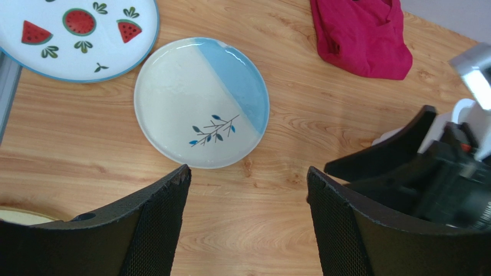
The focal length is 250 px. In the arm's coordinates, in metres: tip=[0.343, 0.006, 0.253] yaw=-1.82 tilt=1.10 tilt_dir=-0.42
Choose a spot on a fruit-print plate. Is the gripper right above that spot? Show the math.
Fruit-print plate: at (78, 34)
Spot straight below the gripper: (195, 182)
Error right in the picture ~ -0.175 m
Error up in the picture ~ 0.198 m
Picture right, in the arm's axes = (cos(yaw), sin(yaw)) = (cos(-1.82), sin(-1.82)) = (-0.247, -0.969)
Picture up, in the arm's axes = (-sin(yaw), cos(yaw)) = (0.969, -0.247)
Move = error right * picture right + error up * picture up = -0.175 * (-0.247, -0.969) + 0.198 * (0.969, -0.247) = (0.235, 0.121) m
Goal = tip + move = (0.343, 0.006) + (0.235, 0.121) = (0.578, 0.127) m
Length of the move = sqrt(0.235**2 + 0.121**2) = 0.264 m
Lined up (within 0.02 m)? 0.264 >= 0.02, so no
